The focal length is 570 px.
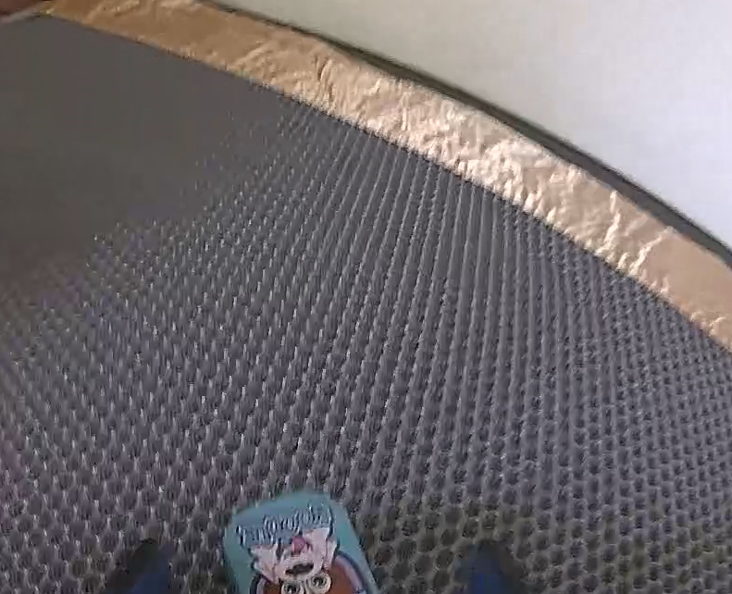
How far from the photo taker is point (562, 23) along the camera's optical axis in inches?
11.25

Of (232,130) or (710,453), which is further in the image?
(232,130)

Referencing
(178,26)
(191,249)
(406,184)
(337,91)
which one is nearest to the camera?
(191,249)

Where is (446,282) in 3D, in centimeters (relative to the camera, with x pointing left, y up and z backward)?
(-3.0, 0.6, -21.2)

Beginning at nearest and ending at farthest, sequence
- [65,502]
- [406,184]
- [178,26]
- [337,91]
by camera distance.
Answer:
[65,502], [406,184], [337,91], [178,26]

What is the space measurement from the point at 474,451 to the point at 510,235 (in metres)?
0.11

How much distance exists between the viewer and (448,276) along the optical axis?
0.705 ft

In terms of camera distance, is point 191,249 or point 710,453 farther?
point 191,249

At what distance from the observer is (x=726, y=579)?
13.4cm

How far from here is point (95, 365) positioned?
6.60 inches

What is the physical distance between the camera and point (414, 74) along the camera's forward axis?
1.186 ft

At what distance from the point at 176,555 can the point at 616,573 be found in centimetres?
11.9

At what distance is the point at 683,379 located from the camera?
19.1cm

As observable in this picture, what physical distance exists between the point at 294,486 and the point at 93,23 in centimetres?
45.0

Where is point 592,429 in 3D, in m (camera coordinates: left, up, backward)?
(-0.074, -0.040, -0.171)

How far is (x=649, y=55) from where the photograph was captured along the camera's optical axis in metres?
0.26

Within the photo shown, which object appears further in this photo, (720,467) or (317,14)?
(317,14)

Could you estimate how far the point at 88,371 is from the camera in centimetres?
16.6

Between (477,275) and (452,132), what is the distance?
111mm

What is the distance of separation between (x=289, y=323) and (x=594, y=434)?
106 mm

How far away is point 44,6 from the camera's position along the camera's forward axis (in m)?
0.47

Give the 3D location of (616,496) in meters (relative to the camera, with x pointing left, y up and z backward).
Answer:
(-0.076, -0.056, -0.153)

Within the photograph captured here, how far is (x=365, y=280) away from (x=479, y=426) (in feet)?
0.23
